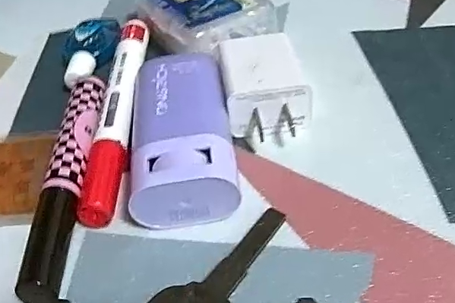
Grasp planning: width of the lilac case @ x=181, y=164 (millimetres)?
~39 millimetres

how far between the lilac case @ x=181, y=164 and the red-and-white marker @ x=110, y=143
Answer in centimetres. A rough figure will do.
~4 centimetres

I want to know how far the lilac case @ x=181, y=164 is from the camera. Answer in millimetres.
~212 millimetres

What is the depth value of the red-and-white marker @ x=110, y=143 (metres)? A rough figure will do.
~0.24 metres

